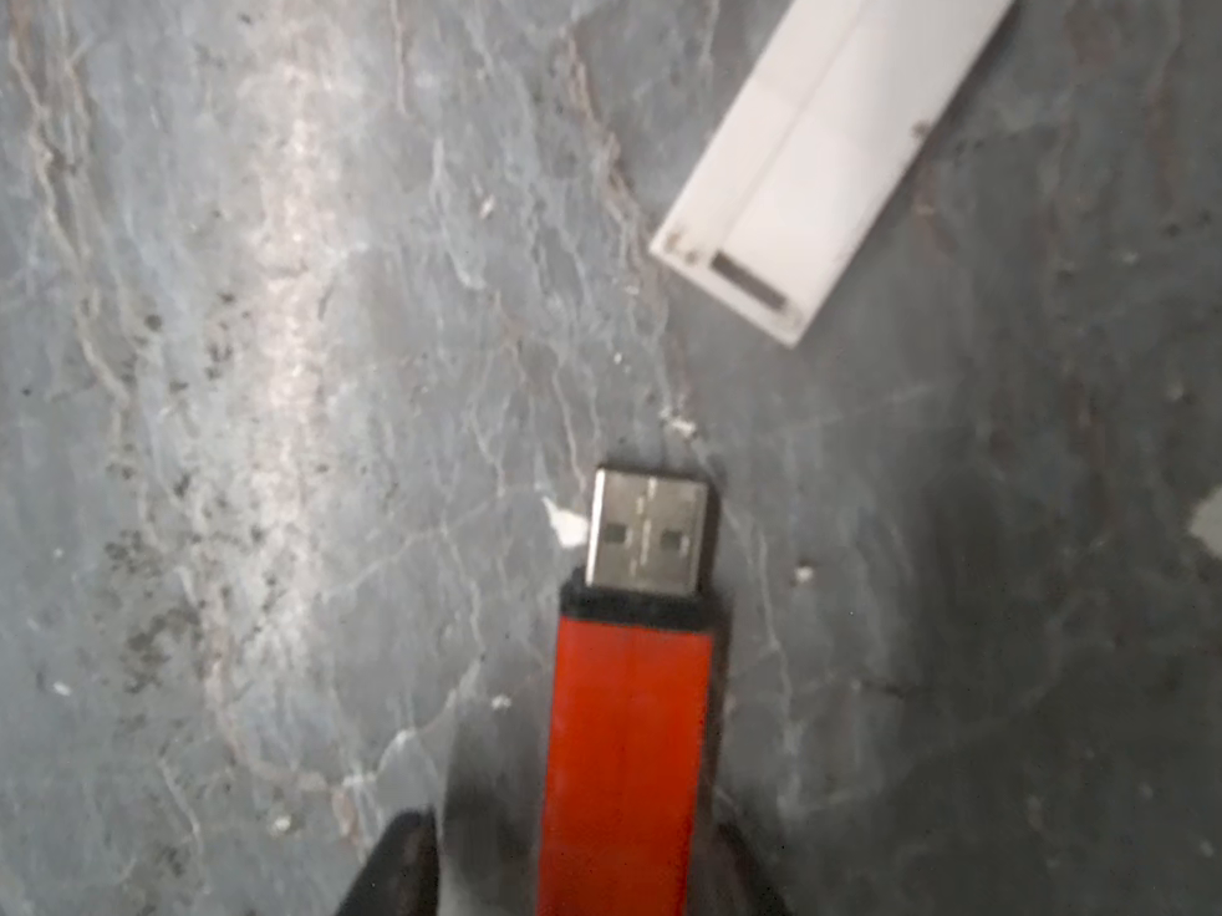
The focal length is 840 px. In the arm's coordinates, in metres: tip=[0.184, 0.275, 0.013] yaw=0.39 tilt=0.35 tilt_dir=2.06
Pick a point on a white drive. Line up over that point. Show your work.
White drive: pixel (843, 108)
Going straight down, the gripper lands at: (579, 856)
Error right in the image ≈ 0.026 m
Error up in the image ≈ 0.076 m
Image right, in the arm's axes = (cos(yaw), sin(yaw)) = (cos(0.39), sin(0.39)) = (0.925, 0.380)
Image up, in the arm's axes = (-sin(yaw), cos(yaw)) = (-0.380, 0.925)
Move = error right × image right + error up × image up = 0.026 × (0.925, 0.380) + 0.076 × (-0.380, 0.925) = (-0.005, 0.080) m
New position = tip + move = (0.184, 0.275) + (-0.005, 0.080) = (0.179, 0.355) m
Distance to move = √((-0.005)² + 0.080²) = 0.080 m
Already lined up (within 0.02 m)? 0.080 ≥ 0.02, so no
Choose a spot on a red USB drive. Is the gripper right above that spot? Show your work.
Red USB drive: pixel (624, 783)
Going straight down, the gripper lands at: (579, 856)
Error right in the image ≈ 0.004 m
Error up in the image ≈ 0.010 m
Image right, in the arm's axes = (cos(yaw), sin(yaw)) = (cos(0.39), sin(0.39)) = (0.925, 0.380)
Image up, in the arm's axes = (-sin(yaw), cos(yaw)) = (-0.380, 0.925)
Move = error right × image right + error up × image up = 0.004 × (0.925, 0.380) + 0.010 × (-0.380, 0.925) = (0.000, 0.011) m
New position = tip + move = (0.184, 0.275) + (0.000, 0.011) = (0.184, 0.286) m
Distance to move = √(0.000² + 0.011²) = 0.011 m
Lined up (within 0.02 m)? 0.011 < 0.02, so yes
